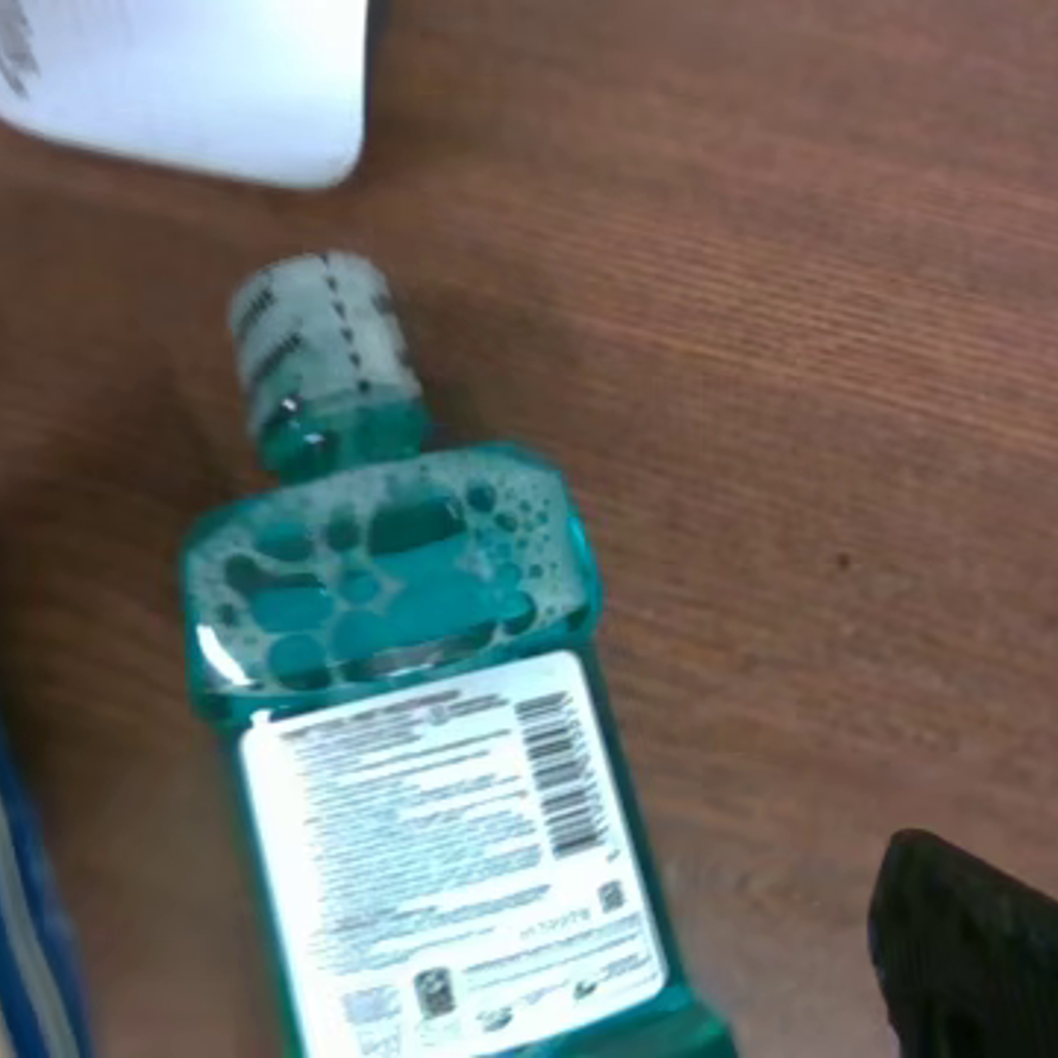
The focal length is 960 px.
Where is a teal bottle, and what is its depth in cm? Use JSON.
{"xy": [392, 586], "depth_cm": 15.7}
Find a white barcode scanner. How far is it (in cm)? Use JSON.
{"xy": [216, 86], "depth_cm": 18.4}
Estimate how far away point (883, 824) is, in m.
0.19
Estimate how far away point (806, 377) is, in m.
0.21
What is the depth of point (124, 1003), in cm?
17.8
